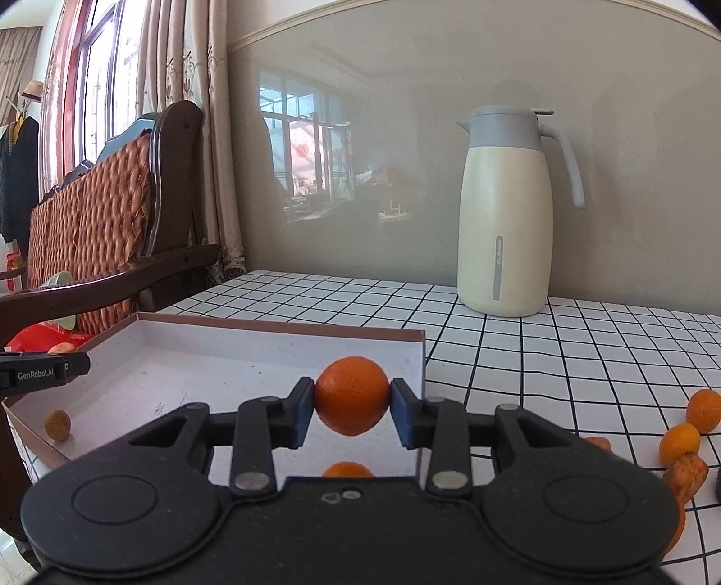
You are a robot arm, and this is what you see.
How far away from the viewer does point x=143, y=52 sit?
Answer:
59.3 cm
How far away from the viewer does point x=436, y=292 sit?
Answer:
50.8 cm
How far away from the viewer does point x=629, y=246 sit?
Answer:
39.8 cm
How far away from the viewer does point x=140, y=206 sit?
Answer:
57.3 cm
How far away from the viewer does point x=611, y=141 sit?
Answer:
36.1 cm
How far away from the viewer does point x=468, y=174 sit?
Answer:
39.1 cm
